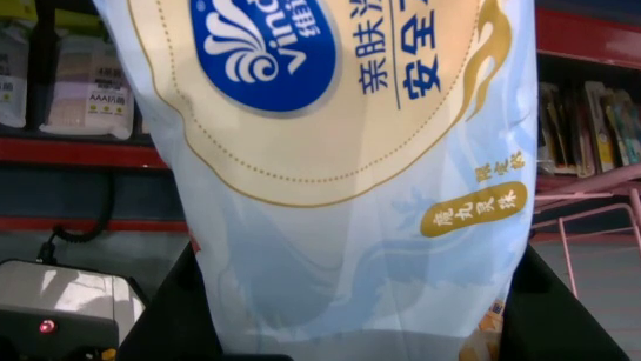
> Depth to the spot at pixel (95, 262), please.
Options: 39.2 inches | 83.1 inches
39.2 inches
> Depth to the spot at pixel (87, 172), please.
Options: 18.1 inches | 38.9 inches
38.9 inches
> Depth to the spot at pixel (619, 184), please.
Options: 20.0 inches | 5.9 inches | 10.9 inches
20.0 inches
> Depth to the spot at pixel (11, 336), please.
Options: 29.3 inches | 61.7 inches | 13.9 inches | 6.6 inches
29.3 inches
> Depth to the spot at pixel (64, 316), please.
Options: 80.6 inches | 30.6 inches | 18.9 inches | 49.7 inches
30.6 inches
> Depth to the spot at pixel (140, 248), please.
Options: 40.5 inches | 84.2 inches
40.5 inches
